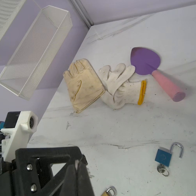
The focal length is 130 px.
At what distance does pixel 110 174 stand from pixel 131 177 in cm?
4.7

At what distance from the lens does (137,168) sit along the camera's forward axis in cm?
31.8

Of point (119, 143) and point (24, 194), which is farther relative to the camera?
point (119, 143)

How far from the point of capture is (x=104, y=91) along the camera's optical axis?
449mm

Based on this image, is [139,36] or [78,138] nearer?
[78,138]

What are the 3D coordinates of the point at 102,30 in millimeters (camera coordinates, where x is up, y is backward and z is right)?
(294, -617, 15)

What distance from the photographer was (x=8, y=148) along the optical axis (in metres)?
0.17

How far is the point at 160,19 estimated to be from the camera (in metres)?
0.47

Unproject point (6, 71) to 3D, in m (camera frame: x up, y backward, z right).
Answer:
(0.096, -0.445, -0.345)

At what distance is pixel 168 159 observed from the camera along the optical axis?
0.29 metres

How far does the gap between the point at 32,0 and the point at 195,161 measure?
663 millimetres

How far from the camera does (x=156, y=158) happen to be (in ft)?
0.99

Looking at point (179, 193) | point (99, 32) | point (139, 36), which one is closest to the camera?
point (179, 193)

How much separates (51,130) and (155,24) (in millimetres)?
512

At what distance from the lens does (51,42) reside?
1.371 ft

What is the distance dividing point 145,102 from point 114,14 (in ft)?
1.43

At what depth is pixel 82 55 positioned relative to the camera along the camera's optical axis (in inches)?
24.16
